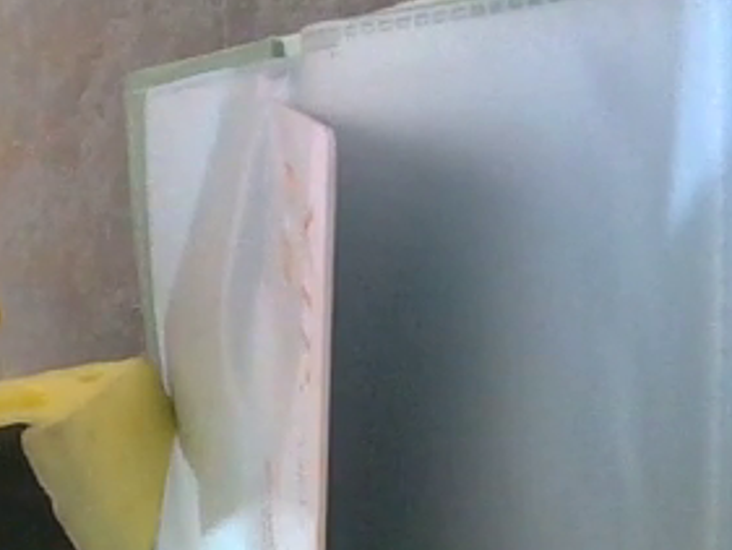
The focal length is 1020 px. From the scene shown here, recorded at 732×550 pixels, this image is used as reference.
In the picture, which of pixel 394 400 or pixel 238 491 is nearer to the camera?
pixel 394 400

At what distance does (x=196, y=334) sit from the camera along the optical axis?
15.6cm

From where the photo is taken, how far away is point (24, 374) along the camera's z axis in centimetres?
31.4

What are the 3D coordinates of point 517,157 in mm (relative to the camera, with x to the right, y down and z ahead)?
(13, -10, 88)

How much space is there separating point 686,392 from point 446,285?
0.104ft

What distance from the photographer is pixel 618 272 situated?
77 millimetres

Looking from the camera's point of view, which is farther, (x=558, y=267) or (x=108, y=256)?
(x=108, y=256)

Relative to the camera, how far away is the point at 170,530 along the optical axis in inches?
6.77

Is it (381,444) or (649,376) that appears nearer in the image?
(649,376)

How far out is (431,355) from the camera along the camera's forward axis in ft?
0.33

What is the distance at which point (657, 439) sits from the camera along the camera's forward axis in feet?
0.24

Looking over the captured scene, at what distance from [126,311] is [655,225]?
0.16 m

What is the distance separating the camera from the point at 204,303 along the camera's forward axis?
15.3 centimetres

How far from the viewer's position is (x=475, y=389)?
0.311 feet

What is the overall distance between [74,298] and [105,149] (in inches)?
1.75

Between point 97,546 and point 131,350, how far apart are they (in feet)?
0.24

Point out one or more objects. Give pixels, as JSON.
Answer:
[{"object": "credit card", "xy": [306, 366]}]

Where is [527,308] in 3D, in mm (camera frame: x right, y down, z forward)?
(14, 3, 87)
